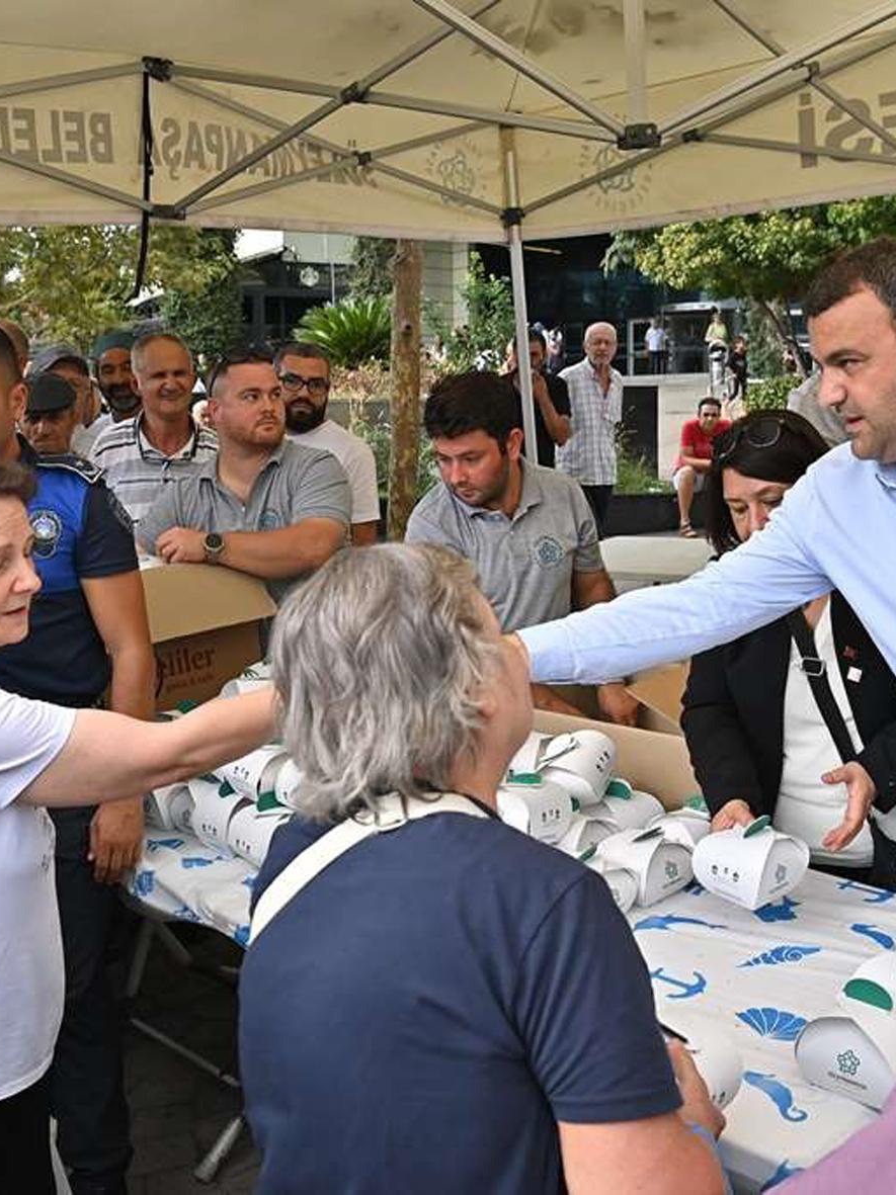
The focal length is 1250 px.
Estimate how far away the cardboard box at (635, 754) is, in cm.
273.0
